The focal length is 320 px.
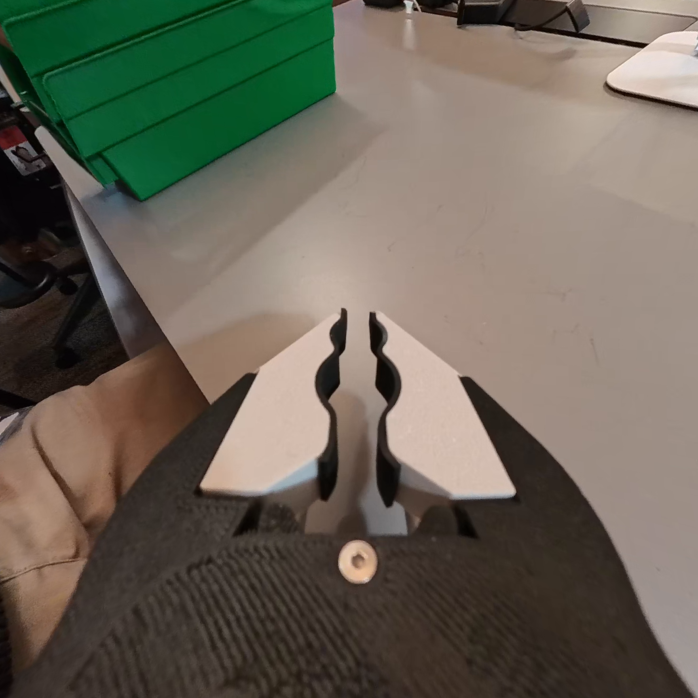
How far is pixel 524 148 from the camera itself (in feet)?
0.91

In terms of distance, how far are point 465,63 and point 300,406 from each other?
500 millimetres

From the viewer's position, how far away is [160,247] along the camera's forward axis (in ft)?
0.89

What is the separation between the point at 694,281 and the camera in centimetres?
18.5

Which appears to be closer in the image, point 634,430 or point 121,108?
point 634,430

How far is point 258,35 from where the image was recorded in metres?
0.29

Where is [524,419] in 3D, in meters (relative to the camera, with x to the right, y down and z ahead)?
(0.090, 0.036, 0.160)

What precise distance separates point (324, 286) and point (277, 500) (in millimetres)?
176

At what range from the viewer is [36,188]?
0.76 m

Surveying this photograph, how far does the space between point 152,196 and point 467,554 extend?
38.4 cm

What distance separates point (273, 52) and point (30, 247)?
5.778 feet

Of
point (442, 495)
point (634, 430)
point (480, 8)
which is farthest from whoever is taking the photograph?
point (480, 8)

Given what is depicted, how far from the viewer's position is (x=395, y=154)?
0.981 ft

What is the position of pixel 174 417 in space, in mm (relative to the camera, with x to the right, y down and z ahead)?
(-169, 66, 319)

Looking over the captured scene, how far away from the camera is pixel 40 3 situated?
0.656 feet

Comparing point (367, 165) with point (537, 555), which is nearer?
point (537, 555)

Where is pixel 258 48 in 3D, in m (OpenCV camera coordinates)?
(-0.084, -0.284, 0.297)

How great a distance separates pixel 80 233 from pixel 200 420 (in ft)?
1.43

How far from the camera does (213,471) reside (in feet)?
0.23

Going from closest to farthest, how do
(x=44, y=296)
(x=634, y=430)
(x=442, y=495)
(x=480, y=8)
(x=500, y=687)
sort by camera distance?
(x=500, y=687), (x=442, y=495), (x=634, y=430), (x=480, y=8), (x=44, y=296)

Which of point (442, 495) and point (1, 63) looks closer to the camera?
point (442, 495)

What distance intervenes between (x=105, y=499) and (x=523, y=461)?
12.83 inches

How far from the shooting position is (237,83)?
0.31 m
